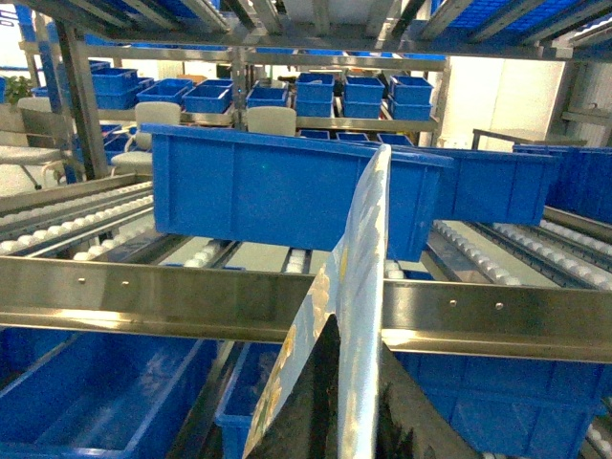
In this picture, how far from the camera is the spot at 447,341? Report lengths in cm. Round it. Around 48 cm.
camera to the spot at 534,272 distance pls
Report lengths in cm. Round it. Around 75 cm.
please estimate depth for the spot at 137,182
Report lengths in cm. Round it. Around 133 cm.
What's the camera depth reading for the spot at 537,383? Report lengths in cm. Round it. Around 75 cm.
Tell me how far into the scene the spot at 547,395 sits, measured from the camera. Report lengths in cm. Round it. Around 76 cm.
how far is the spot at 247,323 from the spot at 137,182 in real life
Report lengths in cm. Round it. Around 104 cm.
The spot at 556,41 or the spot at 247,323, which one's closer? The spot at 247,323.
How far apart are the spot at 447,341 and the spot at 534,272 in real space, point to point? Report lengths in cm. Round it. Around 38 cm.
